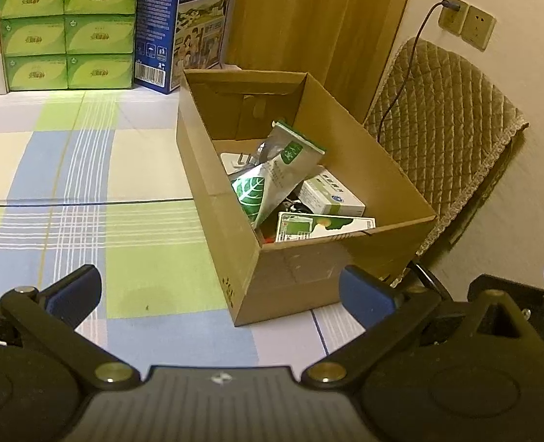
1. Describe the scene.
An open brown box holding several packets and small boxes sits on a table with a blue, green and white checked cloth. Green boxes are stacked at the back left, and a quilted brown chair or cushion is on the right. Dark gripper parts with blue pads are visible at the bottom.
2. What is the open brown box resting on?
A table with a checked cloth
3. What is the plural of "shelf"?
Shelves
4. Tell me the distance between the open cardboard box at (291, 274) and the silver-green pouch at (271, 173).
about 6.1 inches
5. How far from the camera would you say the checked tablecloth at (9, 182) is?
about 16.6 inches
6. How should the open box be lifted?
Keep it upright, supporting both sides
